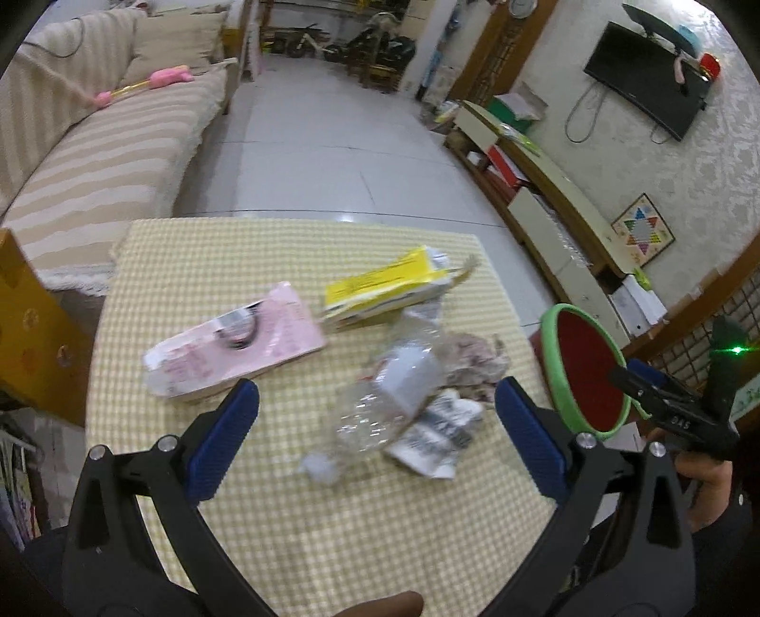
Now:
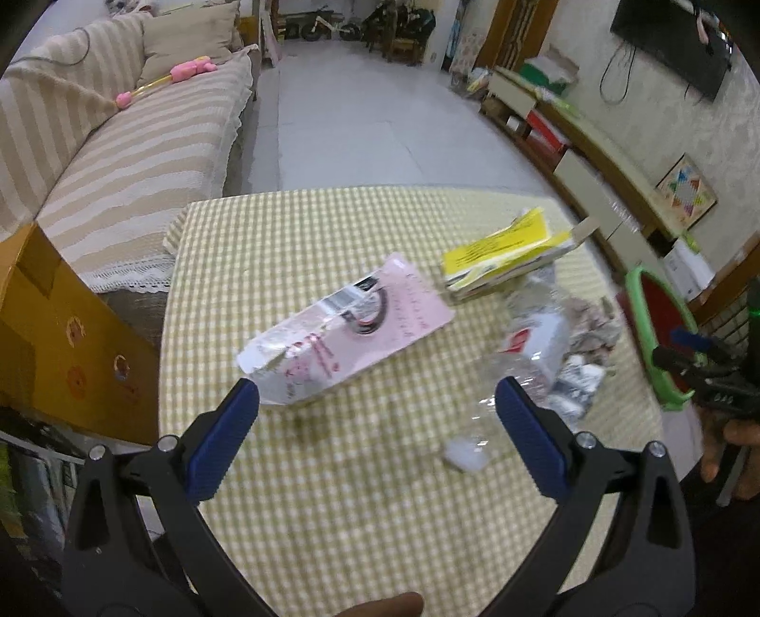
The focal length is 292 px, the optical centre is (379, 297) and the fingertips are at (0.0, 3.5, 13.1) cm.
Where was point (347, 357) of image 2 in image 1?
[218, 367]
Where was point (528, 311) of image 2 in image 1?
[394, 343]
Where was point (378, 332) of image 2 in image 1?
[248, 349]
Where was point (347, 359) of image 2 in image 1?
[219, 368]
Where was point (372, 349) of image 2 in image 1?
[242, 362]
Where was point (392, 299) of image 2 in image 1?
[265, 322]
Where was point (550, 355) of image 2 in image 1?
[407, 387]
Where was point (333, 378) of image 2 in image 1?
[204, 382]
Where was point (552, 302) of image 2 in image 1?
[421, 337]
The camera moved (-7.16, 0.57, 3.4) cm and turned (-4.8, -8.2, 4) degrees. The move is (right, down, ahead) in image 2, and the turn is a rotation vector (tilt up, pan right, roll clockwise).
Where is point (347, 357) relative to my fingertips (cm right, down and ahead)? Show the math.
Match in image 1: (218, 367)
Lens distortion: too large to triangulate
Estimated depth ≈ 18.1 cm
Right of the camera = (x - centre x) × depth / focal length = (347 - 379) × 18.1 / 292 = -2.0 cm
Down from the camera = (y - centre y) × depth / focal length = (357 - 297) × 18.1 / 292 = 3.7 cm
From the fingertips = (right, down, depth) - fingertips = (-2.0, 3.7, 18.1) - (0.0, 3.5, 13.1) = (-2.0, 0.2, 5.0) cm
Between the fingers? no
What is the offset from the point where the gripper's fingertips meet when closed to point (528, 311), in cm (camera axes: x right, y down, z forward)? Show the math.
Match in image 1: (394, 343)
Lens distortion: too large to triangulate
Estimated depth ≈ 22.2 cm
Right of the camera ≈ 12.4 cm
Down from the camera ≈ 1.2 cm
From the fingertips = (right, down, depth) - fingertips = (12.4, 1.2, 22.2) - (0.0, 3.5, 13.1) = (12.4, -2.3, 9.1) cm
Between the fingers? no
